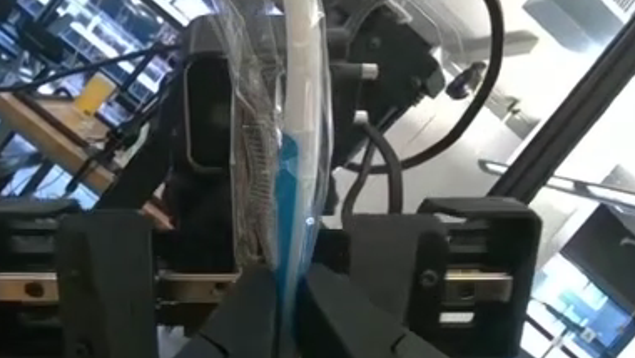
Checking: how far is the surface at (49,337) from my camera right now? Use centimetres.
~16.6 cm
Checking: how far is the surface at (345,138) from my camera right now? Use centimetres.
~24.9 cm
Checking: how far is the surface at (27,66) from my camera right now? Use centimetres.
~353.0 cm
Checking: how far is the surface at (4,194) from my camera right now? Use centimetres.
~247.0 cm
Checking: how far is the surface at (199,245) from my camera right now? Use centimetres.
~17.7 cm
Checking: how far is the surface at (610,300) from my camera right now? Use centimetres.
~462.5 cm
